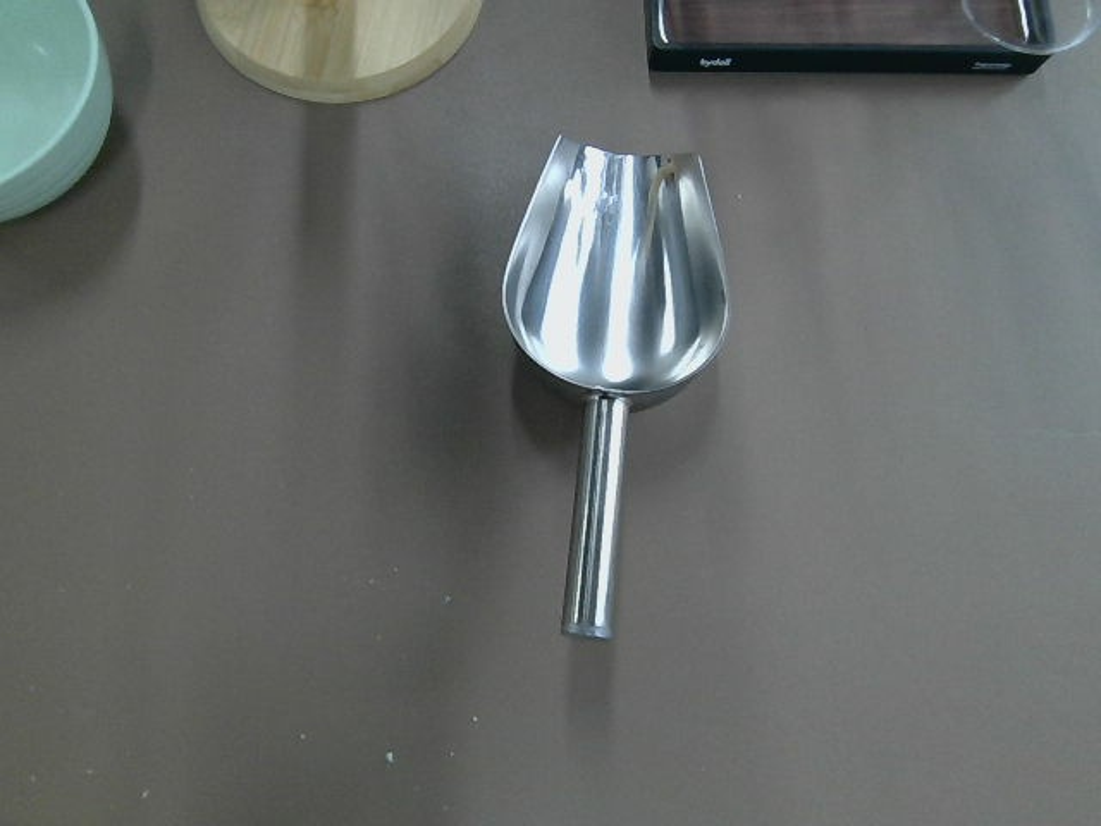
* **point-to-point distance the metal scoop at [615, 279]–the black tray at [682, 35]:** 14.6 cm
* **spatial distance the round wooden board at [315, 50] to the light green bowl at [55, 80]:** 12.4 cm
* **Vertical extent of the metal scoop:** 5.4 cm
